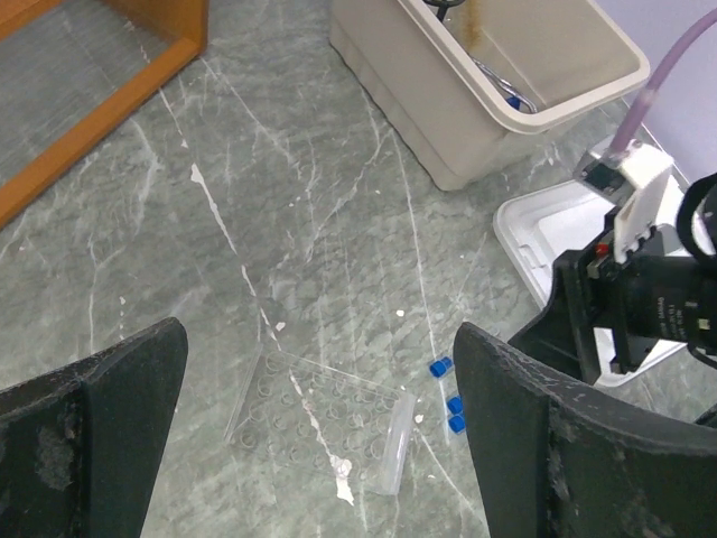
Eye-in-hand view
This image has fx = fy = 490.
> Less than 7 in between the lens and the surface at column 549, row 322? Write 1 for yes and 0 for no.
0
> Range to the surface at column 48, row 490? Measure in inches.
3.0
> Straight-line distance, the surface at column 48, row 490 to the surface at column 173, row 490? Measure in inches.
11.7
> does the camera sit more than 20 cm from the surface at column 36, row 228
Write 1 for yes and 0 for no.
1
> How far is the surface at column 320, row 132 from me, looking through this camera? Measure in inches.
20.1
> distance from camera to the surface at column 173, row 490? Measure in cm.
33.7
